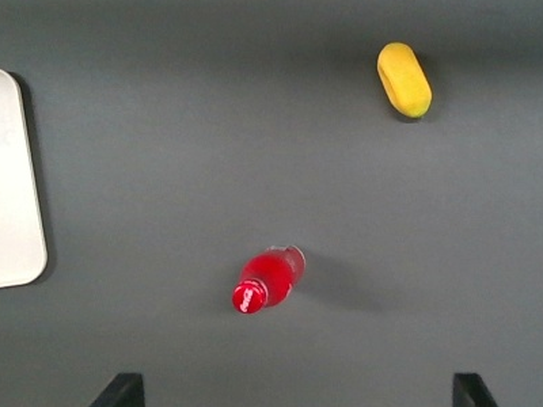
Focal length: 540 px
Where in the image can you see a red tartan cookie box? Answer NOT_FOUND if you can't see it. NOT_FOUND
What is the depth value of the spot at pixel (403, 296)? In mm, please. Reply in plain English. Looks like 627 mm.
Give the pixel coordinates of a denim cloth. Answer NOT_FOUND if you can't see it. NOT_FOUND
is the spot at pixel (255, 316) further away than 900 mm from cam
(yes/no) no
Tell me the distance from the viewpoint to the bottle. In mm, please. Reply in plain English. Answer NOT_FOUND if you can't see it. Close to 512 mm.
